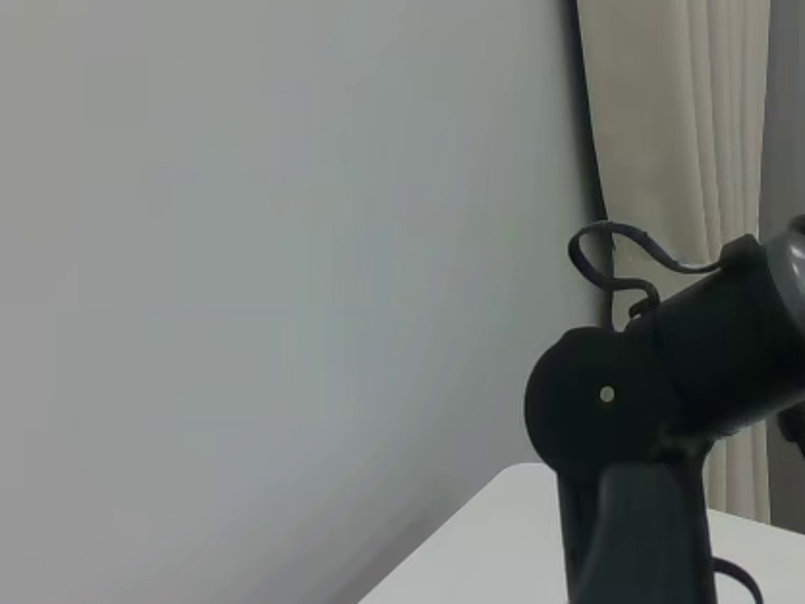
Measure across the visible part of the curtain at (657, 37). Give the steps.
Actual size ≈ 22.3 cm
Edge pixels: (582, 37), (767, 37)
Size in pixels = 767 - 582 = 185 px
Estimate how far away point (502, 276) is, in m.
1.293
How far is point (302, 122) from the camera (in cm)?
94.9
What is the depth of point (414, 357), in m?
1.155
